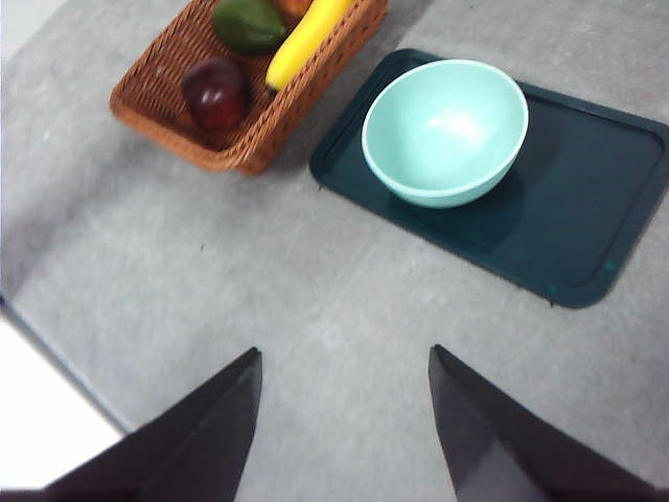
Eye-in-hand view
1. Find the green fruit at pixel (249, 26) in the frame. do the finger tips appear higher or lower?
In the frame, the finger tips appear lower than the green fruit at pixel (249, 26).
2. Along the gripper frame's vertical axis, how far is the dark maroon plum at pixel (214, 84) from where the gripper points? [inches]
The dark maroon plum at pixel (214, 84) is 2.2 inches up.
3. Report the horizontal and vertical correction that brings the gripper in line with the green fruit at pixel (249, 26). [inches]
Needs 3.6 inches to the left and 4.3 inches up to point at the green fruit at pixel (249, 26).
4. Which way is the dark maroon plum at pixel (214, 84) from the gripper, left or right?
left
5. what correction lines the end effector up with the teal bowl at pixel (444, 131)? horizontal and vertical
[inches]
Move the gripper 3.4 inches to the right and 0.8 inches up.
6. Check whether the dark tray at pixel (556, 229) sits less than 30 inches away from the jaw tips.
yep
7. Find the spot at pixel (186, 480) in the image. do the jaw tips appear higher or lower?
The jaw tips are higher in the image.
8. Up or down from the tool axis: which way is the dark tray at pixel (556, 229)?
In gripper coordinates, the vertical direction toward the dark tray at pixel (556, 229) is down.
